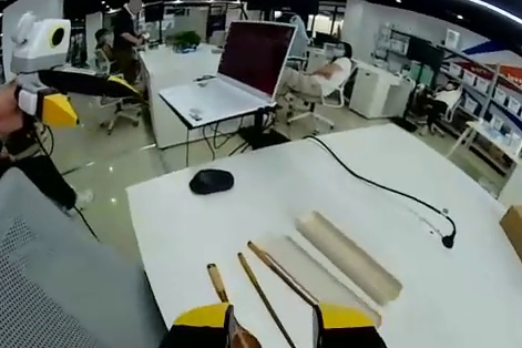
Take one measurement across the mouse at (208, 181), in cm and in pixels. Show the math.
Physical span ≈ 9.7 cm
Endpoints: (190, 181), (233, 181)
Span in pixels = 233 - 190 = 43 px
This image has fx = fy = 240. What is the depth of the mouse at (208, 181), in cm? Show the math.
Distance from the camera = focal length * physical span / span in pixels = 240 * 9.7 / 43 = 54.1 cm
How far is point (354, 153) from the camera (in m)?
0.724
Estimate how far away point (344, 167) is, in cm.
64.8
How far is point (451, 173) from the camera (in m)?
0.752
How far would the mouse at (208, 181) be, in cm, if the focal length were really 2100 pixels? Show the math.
Distance from the camera = focal length * physical span / span in pixels = 2100 * 9.7 / 43 = 473.7 cm
